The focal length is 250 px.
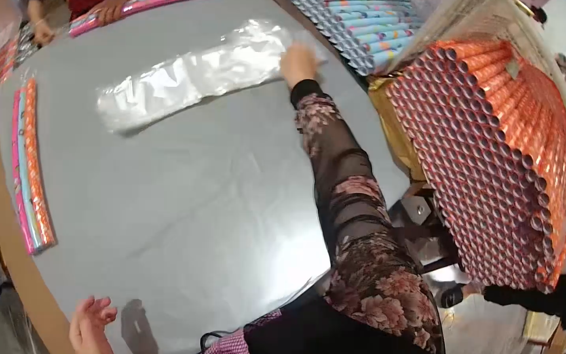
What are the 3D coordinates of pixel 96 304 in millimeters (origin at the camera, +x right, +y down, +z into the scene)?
(-283, 191, 251)

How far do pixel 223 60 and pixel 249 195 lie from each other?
12.09 inches

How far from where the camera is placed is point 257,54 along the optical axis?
0.504m

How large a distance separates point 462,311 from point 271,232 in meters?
1.343

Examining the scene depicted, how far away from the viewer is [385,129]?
537 millimetres

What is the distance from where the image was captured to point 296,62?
444mm

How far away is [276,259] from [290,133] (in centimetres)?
25.4

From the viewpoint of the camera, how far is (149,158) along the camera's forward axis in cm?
41.0

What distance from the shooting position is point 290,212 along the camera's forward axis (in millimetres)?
470

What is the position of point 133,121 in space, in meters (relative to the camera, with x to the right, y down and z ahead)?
(-0.292, -0.116, 0.408)

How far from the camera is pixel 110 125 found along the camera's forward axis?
378mm

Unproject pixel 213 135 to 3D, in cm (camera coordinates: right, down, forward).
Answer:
(-13.2, -8.2, 45.5)

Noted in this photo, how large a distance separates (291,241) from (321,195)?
0.544ft

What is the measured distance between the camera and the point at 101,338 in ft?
0.777

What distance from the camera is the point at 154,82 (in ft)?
1.440

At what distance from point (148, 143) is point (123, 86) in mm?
164

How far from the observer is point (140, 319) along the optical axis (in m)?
0.337
